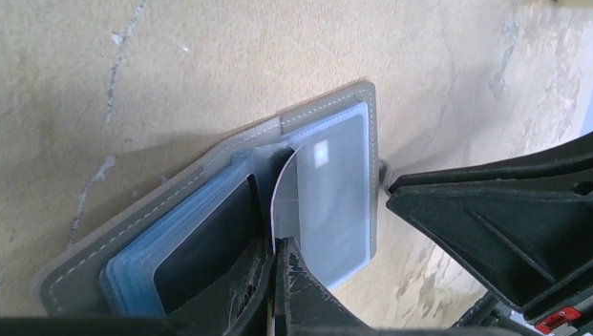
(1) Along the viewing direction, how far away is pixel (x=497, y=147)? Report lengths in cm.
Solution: 35.2 cm
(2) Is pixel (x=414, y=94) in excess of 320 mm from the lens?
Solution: nope
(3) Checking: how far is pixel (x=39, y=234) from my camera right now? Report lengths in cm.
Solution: 11.2 cm
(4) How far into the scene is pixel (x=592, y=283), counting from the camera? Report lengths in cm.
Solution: 16.6 cm
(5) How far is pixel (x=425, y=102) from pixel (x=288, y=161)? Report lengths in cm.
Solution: 11.5 cm
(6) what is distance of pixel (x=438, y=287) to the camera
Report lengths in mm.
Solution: 351 mm
